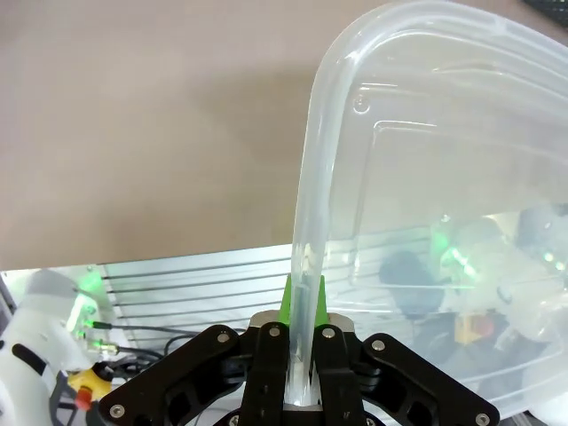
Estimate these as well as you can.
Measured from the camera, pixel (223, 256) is 51 cm away.
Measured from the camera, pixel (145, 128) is 27 cm away.
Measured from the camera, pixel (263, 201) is 32 cm away.
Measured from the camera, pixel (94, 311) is 48 cm away.
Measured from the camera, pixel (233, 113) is 28 cm away.
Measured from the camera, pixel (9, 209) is 28 cm away.
